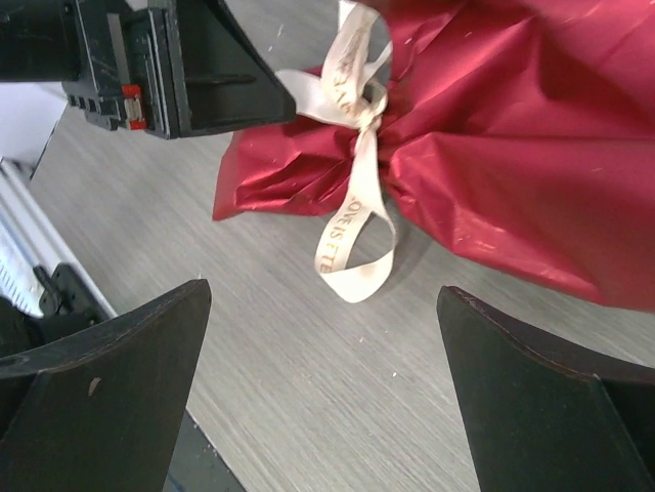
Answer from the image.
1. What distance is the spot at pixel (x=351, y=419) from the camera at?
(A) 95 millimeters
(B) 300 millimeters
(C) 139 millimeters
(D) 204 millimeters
(B)
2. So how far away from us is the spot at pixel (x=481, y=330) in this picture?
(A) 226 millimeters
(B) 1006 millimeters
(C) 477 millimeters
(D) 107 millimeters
(D)
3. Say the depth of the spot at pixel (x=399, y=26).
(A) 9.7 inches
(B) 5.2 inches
(A)
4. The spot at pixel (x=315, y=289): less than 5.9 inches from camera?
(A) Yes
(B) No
(B)
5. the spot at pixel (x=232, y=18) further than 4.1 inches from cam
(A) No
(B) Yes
(B)
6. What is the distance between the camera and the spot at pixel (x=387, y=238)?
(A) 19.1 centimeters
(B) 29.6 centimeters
(B)
